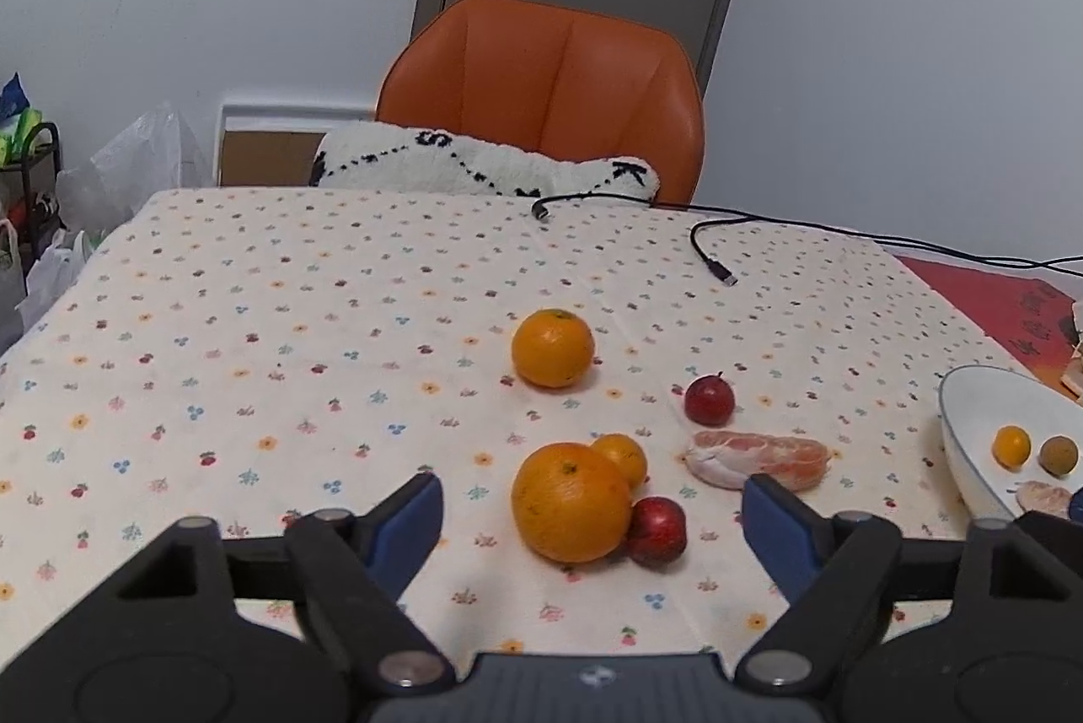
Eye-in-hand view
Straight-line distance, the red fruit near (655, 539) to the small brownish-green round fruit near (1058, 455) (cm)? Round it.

About 29 centimeters

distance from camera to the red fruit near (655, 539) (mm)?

About 210 millimeters

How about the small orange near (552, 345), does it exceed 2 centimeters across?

Yes

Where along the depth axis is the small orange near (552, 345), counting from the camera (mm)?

About 288 millimeters

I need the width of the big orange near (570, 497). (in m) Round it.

About 0.04 meters

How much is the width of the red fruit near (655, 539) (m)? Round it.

About 0.02 meters

